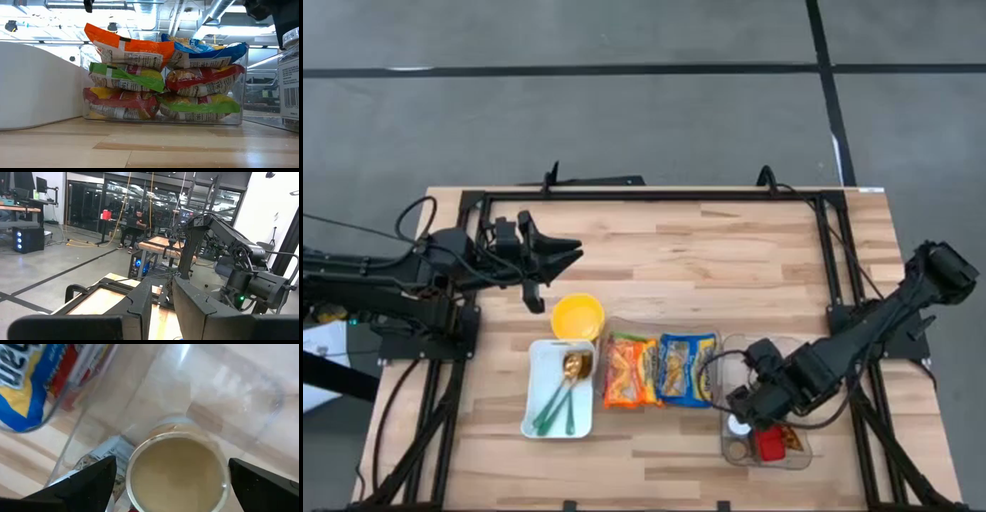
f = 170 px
How far does the jar lid located at (176, 477) lie from the point of view of this shot in m? Reply in plain English.
=> The estimated depth of the jar lid located at (176, 477) from the camera is 0.10 m.
